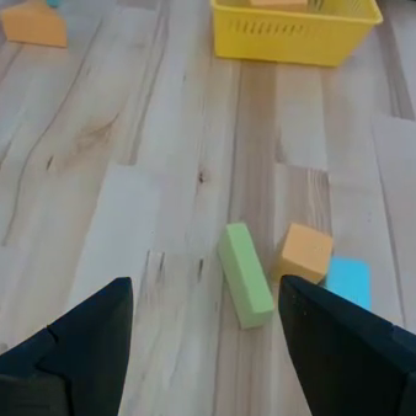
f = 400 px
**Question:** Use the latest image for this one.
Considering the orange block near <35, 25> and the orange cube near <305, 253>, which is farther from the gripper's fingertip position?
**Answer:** orange block

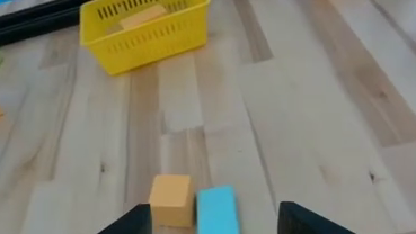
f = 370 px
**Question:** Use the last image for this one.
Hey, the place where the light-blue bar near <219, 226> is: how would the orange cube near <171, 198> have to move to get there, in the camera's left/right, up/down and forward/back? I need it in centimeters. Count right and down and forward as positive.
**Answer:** 3.4, 1.9, -0.9

